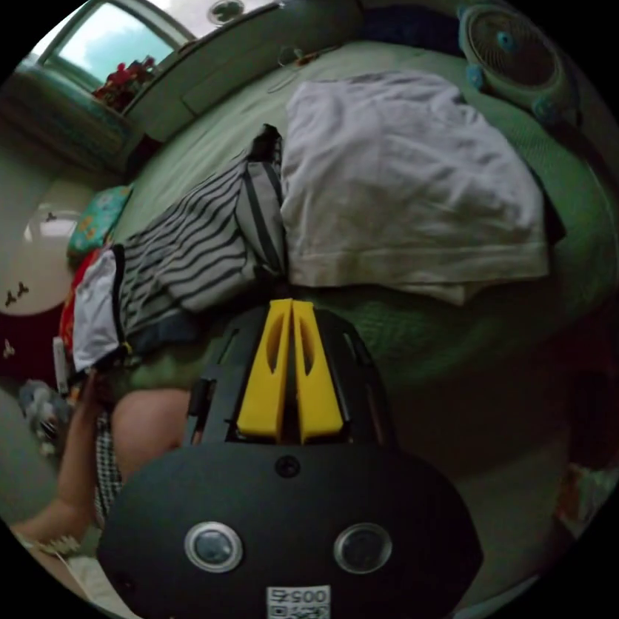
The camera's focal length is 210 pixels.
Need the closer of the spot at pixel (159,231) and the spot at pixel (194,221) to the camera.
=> spot at pixel (194,221)
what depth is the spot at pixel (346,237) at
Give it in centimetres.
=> 20.8
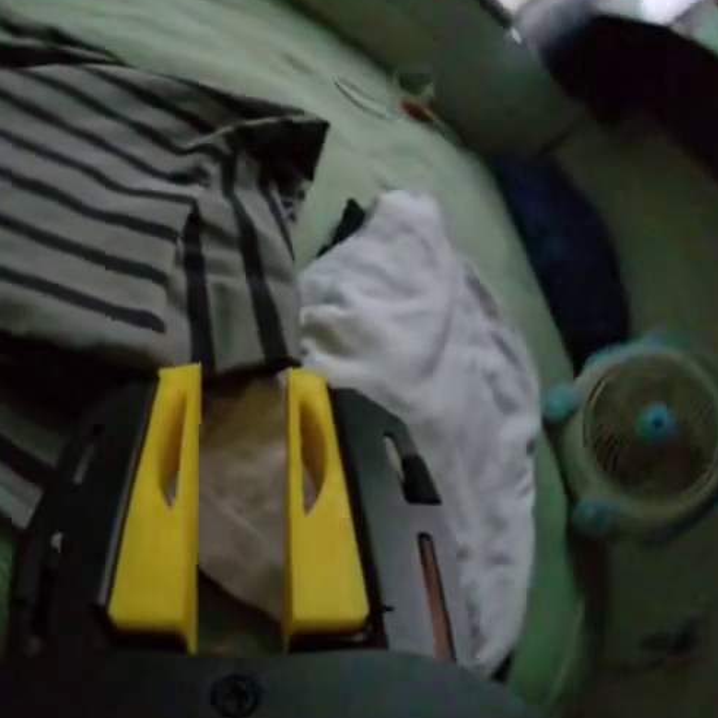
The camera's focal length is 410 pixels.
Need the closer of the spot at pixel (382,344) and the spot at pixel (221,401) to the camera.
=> spot at pixel (221,401)
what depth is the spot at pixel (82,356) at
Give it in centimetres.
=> 17.5
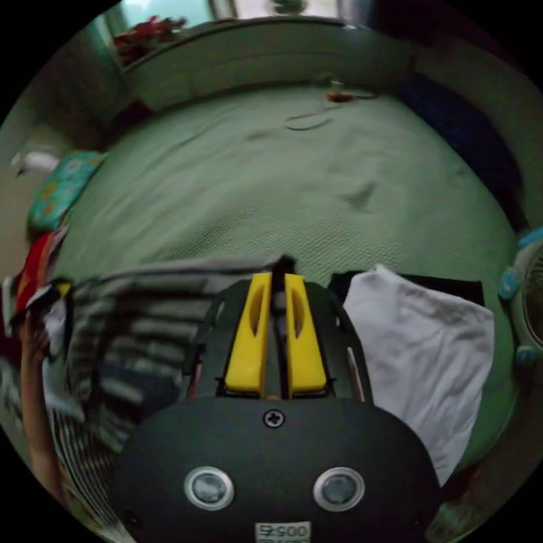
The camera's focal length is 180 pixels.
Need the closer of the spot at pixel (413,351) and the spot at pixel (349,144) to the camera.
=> spot at pixel (413,351)
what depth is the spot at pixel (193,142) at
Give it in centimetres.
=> 55.2
